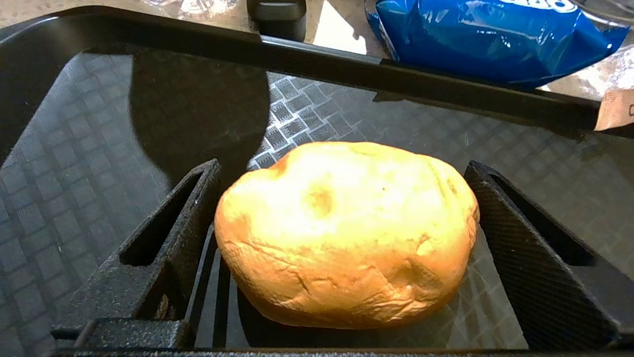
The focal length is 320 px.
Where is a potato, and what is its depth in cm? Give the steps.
Pixel: (346, 233)
Opposite edges: (215, 235), (476, 235)
Apparent size = 476 - 215 = 261 px
Physical size ≈ 7.5 cm
Distance from the camera = focal length · physical size / apparent size = 320 · 7.5 / 261 = 9.2 cm
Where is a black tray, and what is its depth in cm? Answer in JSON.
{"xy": [99, 163], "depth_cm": 14.4}
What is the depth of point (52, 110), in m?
0.15
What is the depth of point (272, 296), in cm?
8.7
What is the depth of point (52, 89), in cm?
15.5
